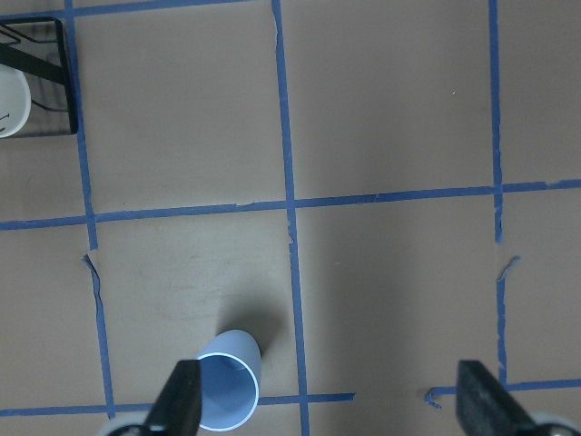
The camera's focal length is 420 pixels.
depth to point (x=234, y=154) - 48.8 cm.
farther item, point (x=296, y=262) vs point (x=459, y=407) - Point (x=296, y=262).
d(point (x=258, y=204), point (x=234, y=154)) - 6.4 cm.
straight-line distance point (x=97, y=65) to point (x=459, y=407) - 50.4 cm.
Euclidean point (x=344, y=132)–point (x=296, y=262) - 16.2 cm.
